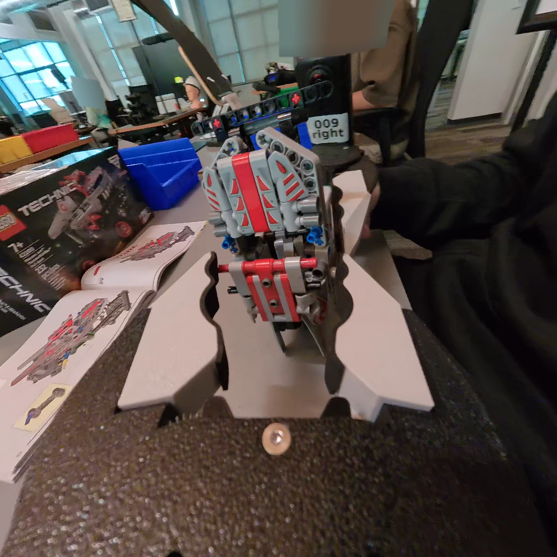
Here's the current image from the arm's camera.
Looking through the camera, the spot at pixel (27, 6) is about 445 cm away.
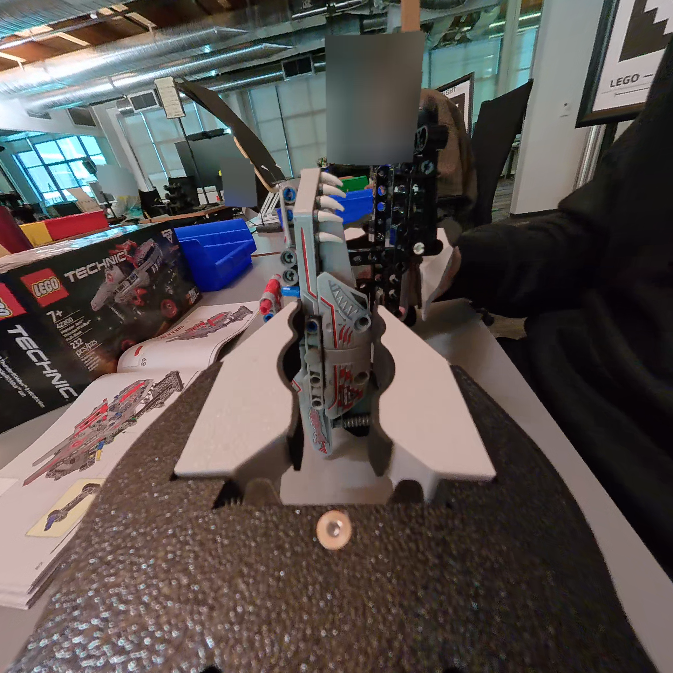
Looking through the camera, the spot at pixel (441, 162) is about 100 cm away.
